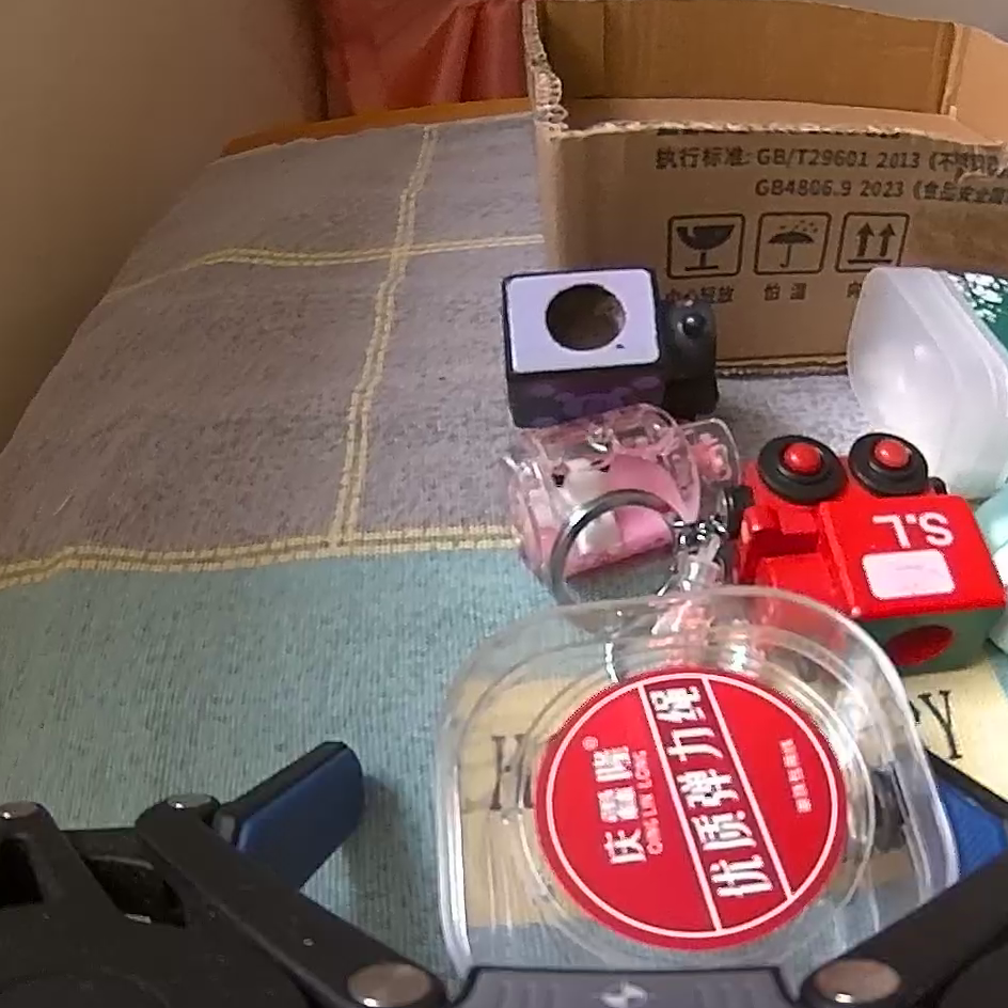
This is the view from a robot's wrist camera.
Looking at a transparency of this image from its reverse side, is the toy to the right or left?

left

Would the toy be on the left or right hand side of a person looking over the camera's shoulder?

right

